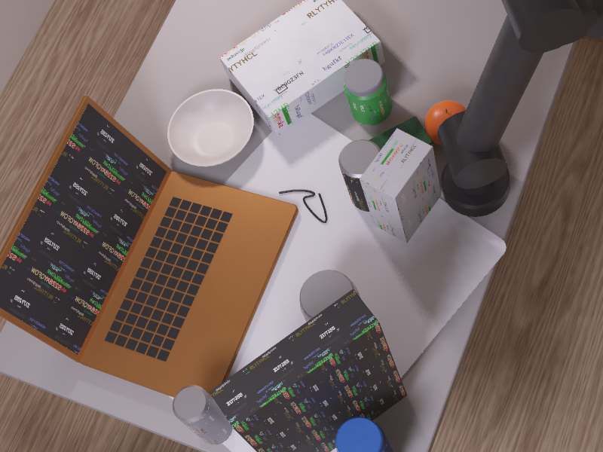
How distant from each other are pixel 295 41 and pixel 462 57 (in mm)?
282

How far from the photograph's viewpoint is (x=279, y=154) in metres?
1.715

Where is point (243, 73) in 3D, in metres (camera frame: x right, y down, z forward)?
(-0.098, -0.255, 1.724)

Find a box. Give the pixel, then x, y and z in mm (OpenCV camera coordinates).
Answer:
(401,184), at (142, -58, 1468)

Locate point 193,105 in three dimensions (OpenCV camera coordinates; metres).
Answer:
(-0.185, -0.207, 1.763)

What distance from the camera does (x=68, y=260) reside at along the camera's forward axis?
1.577 meters

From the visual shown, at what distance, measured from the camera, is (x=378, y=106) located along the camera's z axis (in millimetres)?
1656

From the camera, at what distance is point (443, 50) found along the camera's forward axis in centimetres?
174.1

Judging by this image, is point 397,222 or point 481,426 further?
point 481,426

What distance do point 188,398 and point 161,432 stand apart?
0.160m

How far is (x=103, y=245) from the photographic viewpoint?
5.338 ft

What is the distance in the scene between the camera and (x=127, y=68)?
2793mm

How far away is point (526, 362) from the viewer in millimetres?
2225

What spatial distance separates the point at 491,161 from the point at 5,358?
82.6cm

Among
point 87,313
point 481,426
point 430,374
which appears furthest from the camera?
point 481,426

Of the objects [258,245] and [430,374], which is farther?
[258,245]

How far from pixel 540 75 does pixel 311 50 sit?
37.7 centimetres

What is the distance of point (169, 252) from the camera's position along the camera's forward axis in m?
1.662
